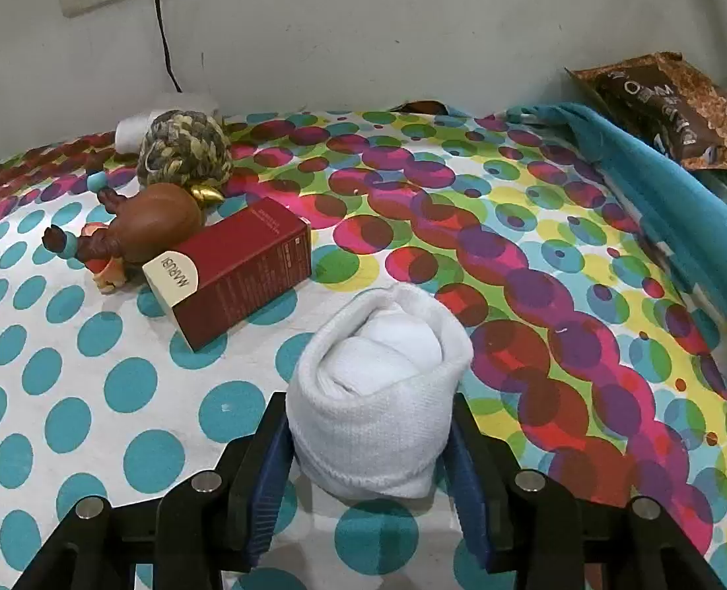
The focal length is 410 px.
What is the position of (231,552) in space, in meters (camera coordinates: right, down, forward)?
(-0.024, 0.047, 0.060)

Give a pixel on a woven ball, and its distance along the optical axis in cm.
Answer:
(183, 148), 16.6 cm

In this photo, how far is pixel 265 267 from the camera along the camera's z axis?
14.7 cm

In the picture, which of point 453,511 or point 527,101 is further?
point 527,101

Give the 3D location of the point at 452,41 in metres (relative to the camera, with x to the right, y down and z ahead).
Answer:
(0.064, -0.184, 0.248)

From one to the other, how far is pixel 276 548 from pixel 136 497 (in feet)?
0.163

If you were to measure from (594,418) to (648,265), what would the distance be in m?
0.108

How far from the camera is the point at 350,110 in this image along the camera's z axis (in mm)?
291

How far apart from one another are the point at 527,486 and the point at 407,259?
4.80 inches

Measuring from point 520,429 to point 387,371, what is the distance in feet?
0.217

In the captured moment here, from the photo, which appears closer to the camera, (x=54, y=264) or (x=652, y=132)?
(x=54, y=264)

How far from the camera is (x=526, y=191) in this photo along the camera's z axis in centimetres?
22.0

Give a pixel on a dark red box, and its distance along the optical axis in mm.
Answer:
(238,267), 137 mm

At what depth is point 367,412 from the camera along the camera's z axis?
3.18 inches

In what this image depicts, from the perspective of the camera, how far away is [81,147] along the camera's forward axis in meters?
0.265

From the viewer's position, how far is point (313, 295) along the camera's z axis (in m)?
0.164

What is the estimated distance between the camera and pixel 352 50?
25.5cm

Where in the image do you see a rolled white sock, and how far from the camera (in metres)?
(380, 387), 0.088 metres

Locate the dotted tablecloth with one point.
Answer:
[6,380]

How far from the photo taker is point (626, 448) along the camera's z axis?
119mm
